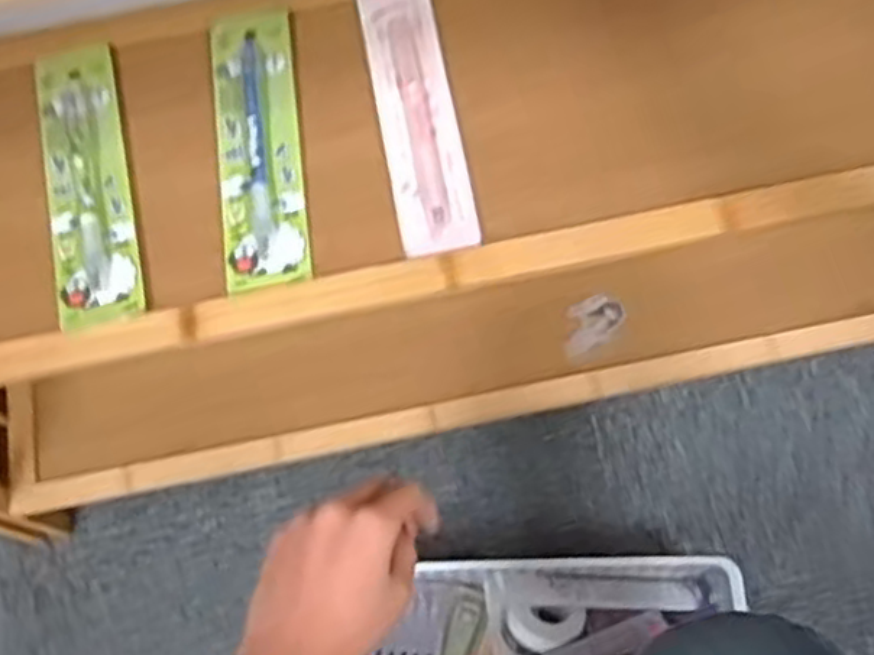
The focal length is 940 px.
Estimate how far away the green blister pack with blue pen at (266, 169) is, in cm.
55.2
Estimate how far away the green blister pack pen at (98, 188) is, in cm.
55.0
